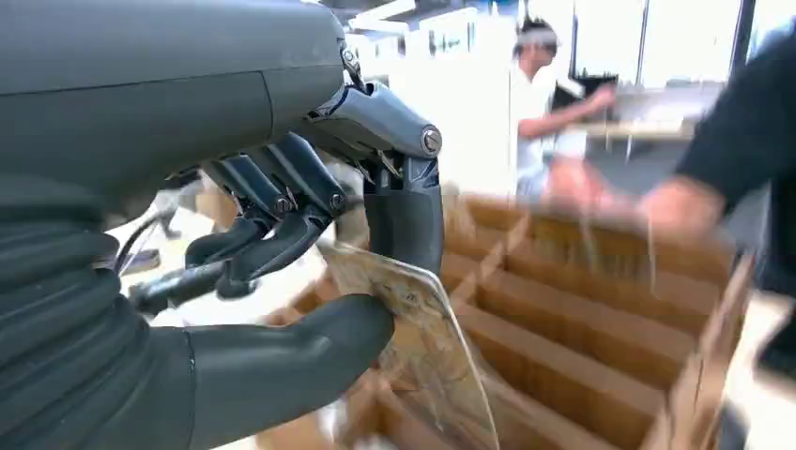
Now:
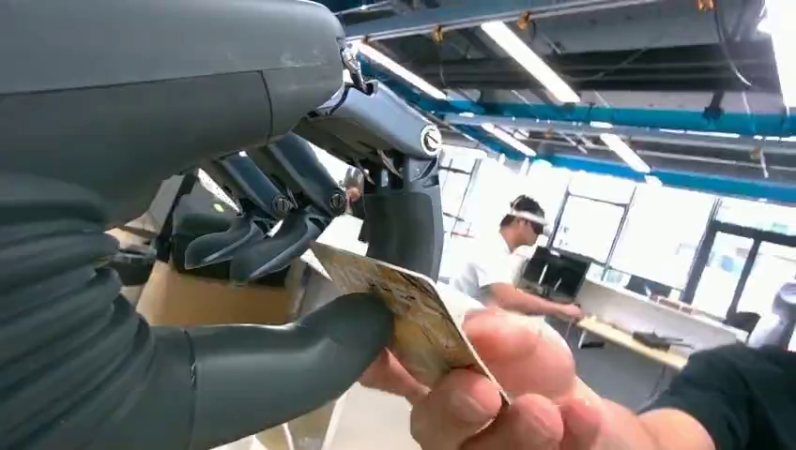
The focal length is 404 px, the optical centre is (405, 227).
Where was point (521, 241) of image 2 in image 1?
[538, 65]
